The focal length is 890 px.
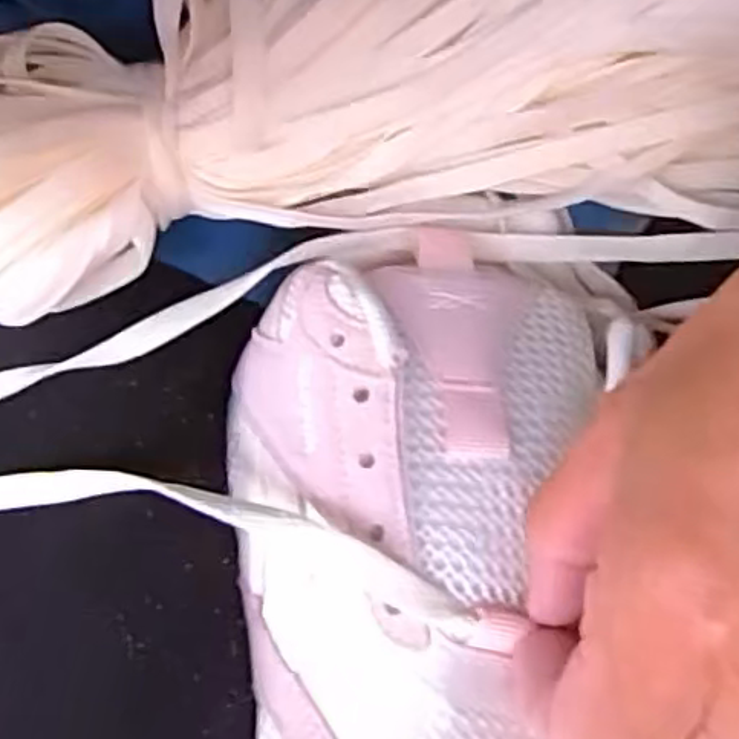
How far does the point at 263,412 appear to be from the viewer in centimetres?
23.9

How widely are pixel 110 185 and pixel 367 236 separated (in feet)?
0.27

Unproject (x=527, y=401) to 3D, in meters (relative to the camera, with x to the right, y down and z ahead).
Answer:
(0.039, 0.008, 0.228)

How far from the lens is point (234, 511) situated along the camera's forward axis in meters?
0.21

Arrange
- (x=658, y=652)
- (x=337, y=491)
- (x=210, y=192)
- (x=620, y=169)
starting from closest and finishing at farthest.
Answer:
1. (x=658, y=652)
2. (x=337, y=491)
3. (x=210, y=192)
4. (x=620, y=169)

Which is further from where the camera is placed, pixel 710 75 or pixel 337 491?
pixel 710 75

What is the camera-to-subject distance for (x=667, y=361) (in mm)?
168

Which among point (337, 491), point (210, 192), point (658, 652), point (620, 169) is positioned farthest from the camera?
point (620, 169)

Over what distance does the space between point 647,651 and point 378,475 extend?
77mm

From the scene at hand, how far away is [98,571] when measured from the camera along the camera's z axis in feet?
0.72

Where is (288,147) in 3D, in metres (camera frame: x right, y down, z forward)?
(-0.021, -0.057, 0.225)

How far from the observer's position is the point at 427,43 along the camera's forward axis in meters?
0.22

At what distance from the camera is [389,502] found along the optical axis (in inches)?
8.13

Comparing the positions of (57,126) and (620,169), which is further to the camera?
(620,169)

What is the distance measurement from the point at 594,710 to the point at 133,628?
4.33 inches

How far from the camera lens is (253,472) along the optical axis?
0.24 m

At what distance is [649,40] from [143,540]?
18.7 centimetres

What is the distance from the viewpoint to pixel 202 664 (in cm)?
21.8

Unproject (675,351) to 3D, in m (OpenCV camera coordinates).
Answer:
(0.056, -0.004, 0.168)

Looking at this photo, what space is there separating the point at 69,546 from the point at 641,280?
0.622 ft

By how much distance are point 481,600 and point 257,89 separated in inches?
5.22

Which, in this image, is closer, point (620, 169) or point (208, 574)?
point (208, 574)

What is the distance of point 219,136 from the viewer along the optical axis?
0.22 metres
